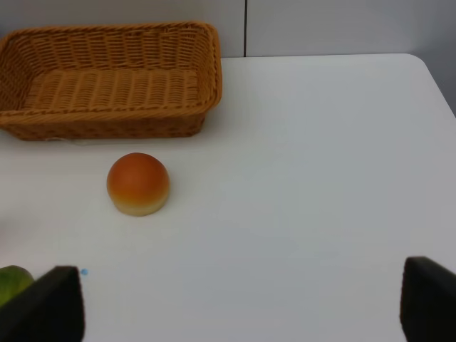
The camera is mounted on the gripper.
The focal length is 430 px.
Tell the distance of the fingers tips to the green fruit @ (13,281). Use centimetres. Round it.
31 cm.
